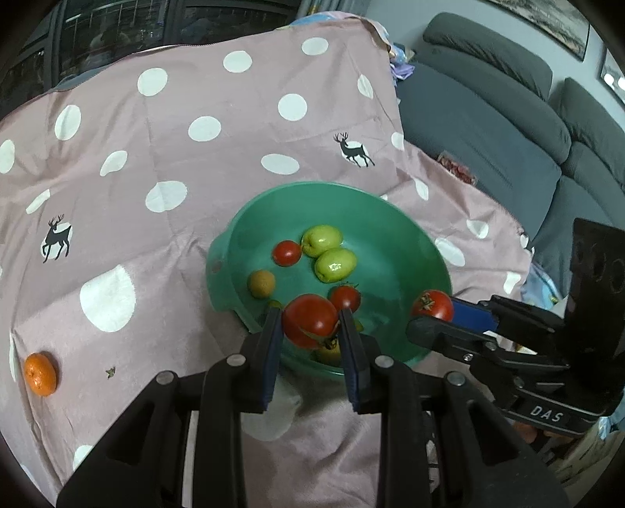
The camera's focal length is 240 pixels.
### From where this photo was taken, how far away is pixel (x=502, y=210)? Reply in plain English.
Roughly 48.9 centimeters.

### Length of the straight line joining pixel (x=498, y=275) and pixel (x=147, y=196)? Reply in plain English.
Somewhere around 61.5 centimeters.

### Which is nearer in depth, pixel (x=469, y=124) or pixel (x=147, y=196)? Reply in plain English.
Pixel (x=147, y=196), by the look of it.

### Find the distance between pixel (x=386, y=290) and pixel (x=469, y=124). Reply in plain English.
It comes to 63.7 centimeters.

### So how much further back is pixel (x=498, y=275) than pixel (x=140, y=338), then? Reply in plain English.
by 18.7 centimeters

